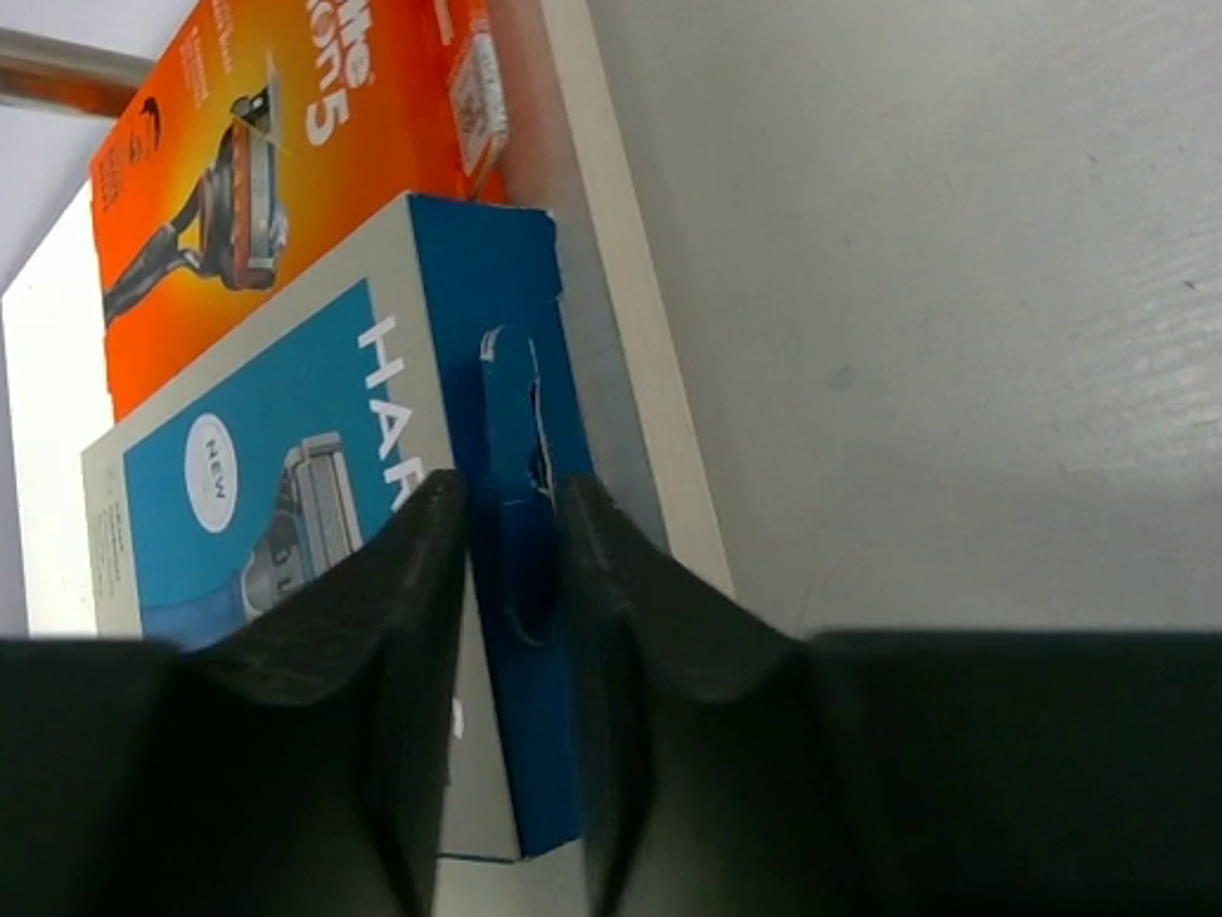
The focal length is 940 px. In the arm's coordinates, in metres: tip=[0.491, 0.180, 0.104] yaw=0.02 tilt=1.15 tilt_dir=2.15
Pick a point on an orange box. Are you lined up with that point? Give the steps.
Orange box: at (325, 84)
Going straight down, the gripper lands at: (523, 474)
Gap right in the image ~ -0.061 m
Gap up in the image ~ 0.078 m
Image right, in the arm's axes = (cos(yaw), sin(yaw)) = (cos(0.02), sin(0.02)) = (1.000, 0.020)
Image up, in the arm's axes = (-sin(yaw), cos(yaw)) = (-0.020, 1.000)
Move = gap right * image right + gap up * image up = -0.061 * (1.000, 0.020) + 0.078 * (-0.020, 1.000) = (-0.063, 0.077) m
New position = tip + move = (0.491, 0.180) + (-0.063, 0.077) = (0.428, 0.257) m
Length of the move = sqrt((-0.063)**2 + 0.077**2) = 0.099 m
Lined up (within 0.02 m)? 0.099 >= 0.02, so no
